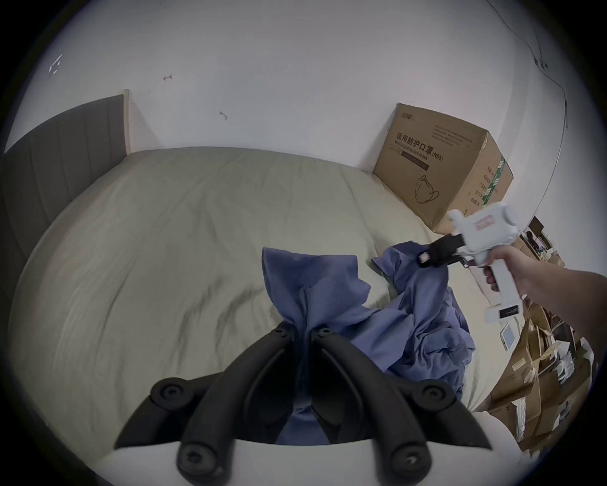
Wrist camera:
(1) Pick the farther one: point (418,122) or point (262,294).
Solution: Point (418,122), by depth.
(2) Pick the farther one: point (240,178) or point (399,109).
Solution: Point (399,109), by depth.
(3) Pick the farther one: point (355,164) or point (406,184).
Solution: Point (355,164), by depth.
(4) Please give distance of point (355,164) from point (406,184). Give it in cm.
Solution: About 35.7 cm.
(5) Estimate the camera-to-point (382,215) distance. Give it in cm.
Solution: Close to 57.3 cm.
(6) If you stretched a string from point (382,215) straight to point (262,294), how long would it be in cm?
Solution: Close to 48.8 cm.
